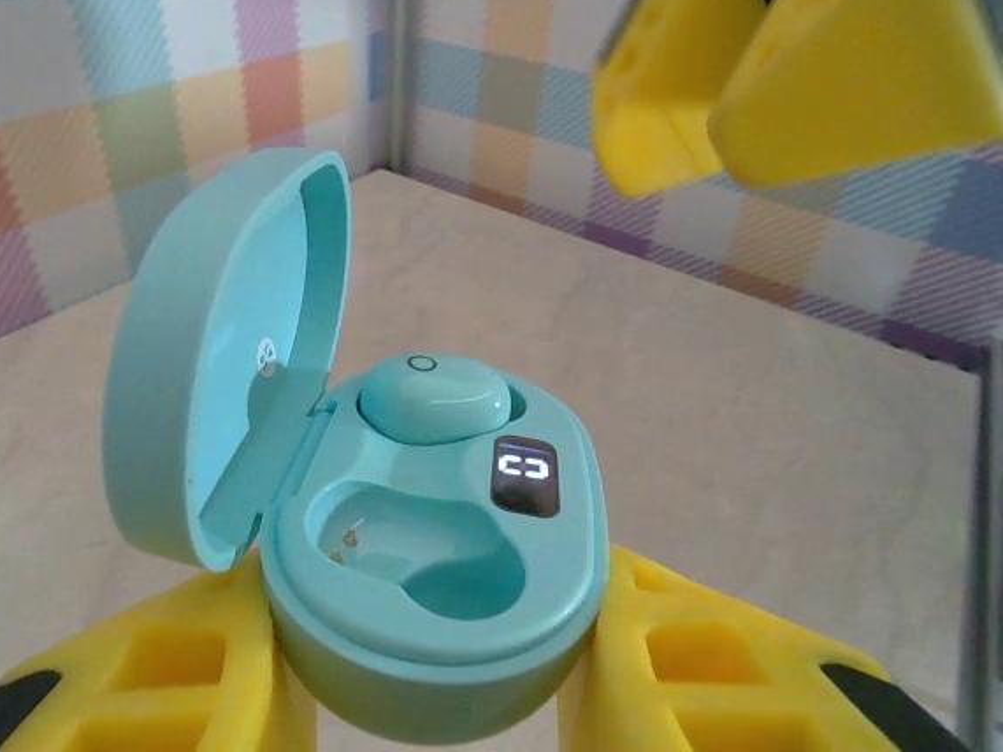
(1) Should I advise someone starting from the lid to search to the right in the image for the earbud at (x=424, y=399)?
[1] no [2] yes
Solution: 2
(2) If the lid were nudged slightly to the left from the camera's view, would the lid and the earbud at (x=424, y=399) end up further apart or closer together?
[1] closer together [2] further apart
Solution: 2
